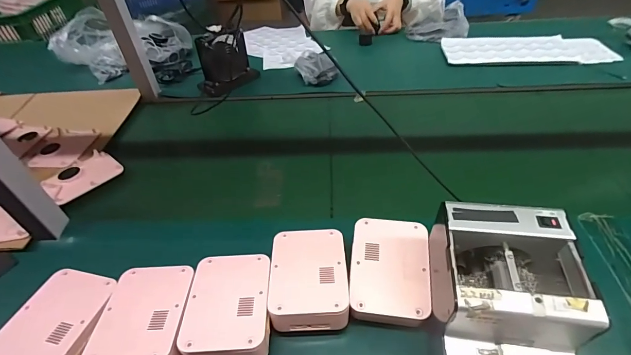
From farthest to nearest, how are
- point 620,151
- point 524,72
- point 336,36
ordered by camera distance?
point 336,36, point 524,72, point 620,151

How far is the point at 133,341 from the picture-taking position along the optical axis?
1.240ft

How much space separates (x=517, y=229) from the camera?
348mm

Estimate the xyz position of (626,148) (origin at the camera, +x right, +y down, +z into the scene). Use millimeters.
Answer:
(693, -64, 750)

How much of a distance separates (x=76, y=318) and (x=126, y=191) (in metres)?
0.287

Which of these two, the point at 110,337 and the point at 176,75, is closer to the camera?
the point at 110,337

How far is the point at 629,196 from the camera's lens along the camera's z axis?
763 millimetres

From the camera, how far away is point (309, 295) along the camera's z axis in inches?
16.07

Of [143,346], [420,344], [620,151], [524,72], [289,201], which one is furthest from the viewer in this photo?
[524,72]

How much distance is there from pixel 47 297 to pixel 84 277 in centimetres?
4.4

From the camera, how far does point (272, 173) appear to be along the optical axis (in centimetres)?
64.4

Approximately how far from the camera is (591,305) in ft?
0.957

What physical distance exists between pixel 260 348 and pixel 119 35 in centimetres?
73.6

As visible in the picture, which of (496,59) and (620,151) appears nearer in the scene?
(620,151)

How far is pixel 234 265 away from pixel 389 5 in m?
0.999

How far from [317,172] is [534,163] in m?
0.553

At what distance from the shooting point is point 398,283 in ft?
1.374

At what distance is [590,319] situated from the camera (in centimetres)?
28.7

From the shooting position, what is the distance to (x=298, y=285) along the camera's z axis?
419mm

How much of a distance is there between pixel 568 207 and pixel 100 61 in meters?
1.308

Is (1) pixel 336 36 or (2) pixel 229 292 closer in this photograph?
(2) pixel 229 292

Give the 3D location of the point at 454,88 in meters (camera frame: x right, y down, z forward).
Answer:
(0.341, -0.218, 0.829)

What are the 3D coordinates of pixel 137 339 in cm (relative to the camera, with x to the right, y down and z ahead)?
(-20.0, 18.3, 37.9)
